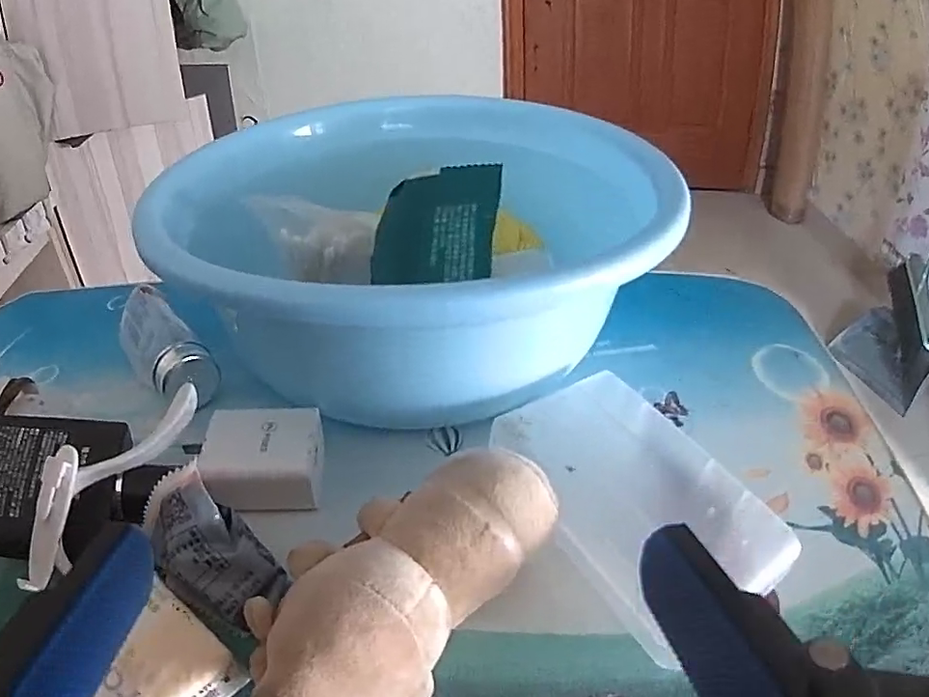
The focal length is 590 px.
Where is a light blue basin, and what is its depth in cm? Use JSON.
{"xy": [396, 358], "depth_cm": 20.2}
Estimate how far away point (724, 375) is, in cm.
26.5
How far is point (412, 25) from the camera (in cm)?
141.0
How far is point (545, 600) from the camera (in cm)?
18.3
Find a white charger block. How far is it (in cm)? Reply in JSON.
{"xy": [261, 459], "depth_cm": 21.1}
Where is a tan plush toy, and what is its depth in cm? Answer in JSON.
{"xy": [364, 624], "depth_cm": 13.4}
